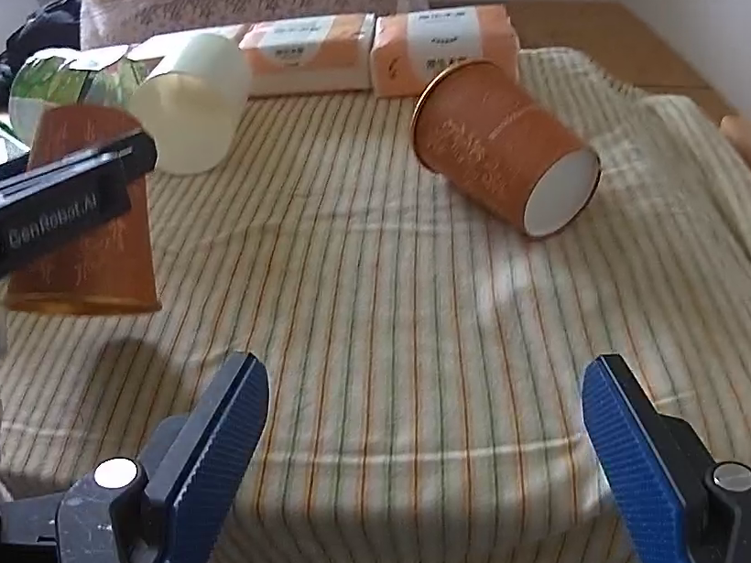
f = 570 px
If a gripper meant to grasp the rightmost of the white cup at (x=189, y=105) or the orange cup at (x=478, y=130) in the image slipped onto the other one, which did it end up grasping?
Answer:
the white cup
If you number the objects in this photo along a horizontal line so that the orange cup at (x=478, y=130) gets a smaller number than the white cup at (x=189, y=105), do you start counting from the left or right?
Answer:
right
